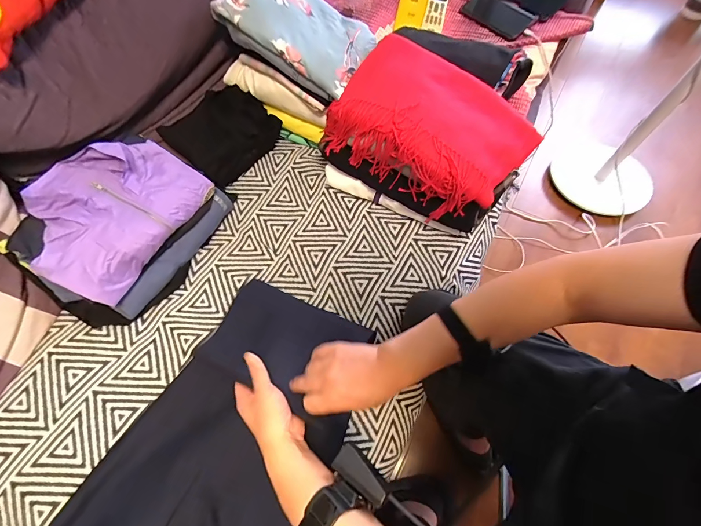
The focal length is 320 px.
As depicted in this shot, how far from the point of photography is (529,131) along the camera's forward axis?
22.73 inches

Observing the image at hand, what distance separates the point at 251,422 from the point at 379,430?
0.21 metres

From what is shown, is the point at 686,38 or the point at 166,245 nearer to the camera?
the point at 166,245

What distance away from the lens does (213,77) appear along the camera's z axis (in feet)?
2.48

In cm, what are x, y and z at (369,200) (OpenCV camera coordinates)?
(4.2, -13.5, 70.2)

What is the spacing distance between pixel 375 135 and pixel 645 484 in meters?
0.58

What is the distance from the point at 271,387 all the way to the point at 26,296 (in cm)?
48.8

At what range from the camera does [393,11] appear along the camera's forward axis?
0.80 metres

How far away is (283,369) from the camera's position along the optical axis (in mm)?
532

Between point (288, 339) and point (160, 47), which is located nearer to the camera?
point (288, 339)

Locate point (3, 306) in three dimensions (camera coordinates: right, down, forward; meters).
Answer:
(-0.583, 0.073, 0.546)

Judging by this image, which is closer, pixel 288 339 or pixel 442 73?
pixel 288 339

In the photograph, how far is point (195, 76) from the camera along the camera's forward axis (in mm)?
731

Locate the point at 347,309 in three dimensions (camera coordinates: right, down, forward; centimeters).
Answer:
(-0.6, 8.8, 61.2)

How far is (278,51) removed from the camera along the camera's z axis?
628mm

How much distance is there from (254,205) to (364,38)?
411 millimetres

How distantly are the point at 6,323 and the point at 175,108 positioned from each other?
0.53 meters

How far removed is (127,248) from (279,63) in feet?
1.50

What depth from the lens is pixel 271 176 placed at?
764 millimetres

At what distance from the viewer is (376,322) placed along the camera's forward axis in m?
0.59

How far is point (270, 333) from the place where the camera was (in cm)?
54.7

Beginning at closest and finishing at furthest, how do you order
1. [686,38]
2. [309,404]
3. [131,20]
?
1. [309,404]
2. [131,20]
3. [686,38]

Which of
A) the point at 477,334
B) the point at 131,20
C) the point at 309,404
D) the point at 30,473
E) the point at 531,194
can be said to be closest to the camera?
the point at 477,334
